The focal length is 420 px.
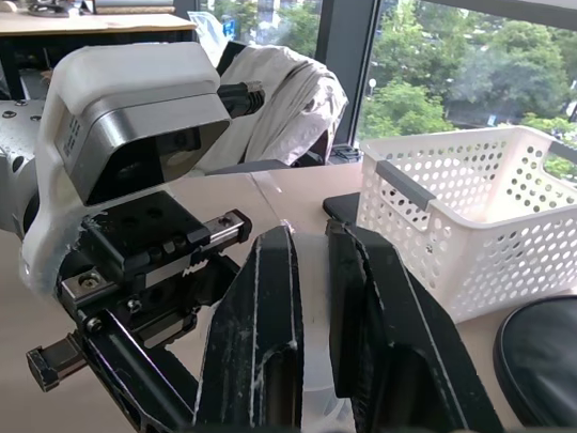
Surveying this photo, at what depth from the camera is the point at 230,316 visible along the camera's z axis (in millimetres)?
65

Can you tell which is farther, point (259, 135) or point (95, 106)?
point (259, 135)

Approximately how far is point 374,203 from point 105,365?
1.085ft

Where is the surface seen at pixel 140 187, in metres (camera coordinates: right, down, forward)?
(-0.053, -0.010, 0.146)

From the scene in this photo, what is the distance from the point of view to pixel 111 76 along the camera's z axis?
106 millimetres

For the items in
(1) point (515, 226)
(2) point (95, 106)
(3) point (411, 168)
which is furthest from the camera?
(3) point (411, 168)

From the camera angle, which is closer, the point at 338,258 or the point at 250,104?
the point at 338,258

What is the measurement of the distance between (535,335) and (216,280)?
31.5 cm

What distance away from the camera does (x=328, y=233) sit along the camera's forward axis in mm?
92

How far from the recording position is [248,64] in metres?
1.05

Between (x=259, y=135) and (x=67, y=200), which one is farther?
(x=259, y=135)

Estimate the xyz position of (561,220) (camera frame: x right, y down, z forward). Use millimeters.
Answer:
(233, 4, 369)

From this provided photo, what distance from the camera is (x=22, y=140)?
0.578 ft

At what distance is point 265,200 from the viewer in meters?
0.56

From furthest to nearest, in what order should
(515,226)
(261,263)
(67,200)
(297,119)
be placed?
(297,119) > (515,226) > (67,200) > (261,263)

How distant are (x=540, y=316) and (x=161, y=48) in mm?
394

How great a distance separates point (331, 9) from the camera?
40.84 inches

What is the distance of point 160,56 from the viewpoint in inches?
4.63

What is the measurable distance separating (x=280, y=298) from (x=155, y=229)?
0.310 ft

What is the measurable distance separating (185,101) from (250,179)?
495 millimetres

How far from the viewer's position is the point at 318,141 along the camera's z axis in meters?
1.03

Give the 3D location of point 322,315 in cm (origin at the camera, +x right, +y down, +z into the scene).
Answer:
(0.6, 1.9, 8.0)

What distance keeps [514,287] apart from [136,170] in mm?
380
